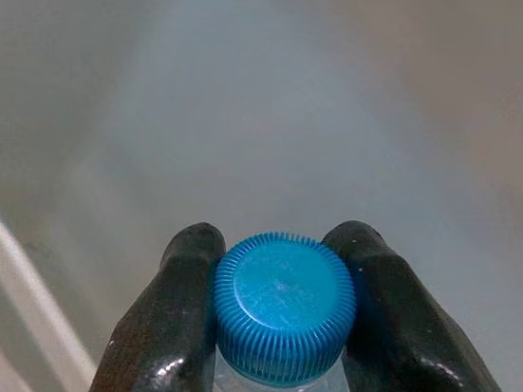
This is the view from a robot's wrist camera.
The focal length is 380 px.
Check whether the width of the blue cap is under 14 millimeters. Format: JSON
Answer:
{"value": false}
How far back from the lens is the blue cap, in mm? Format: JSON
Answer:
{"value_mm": 69}
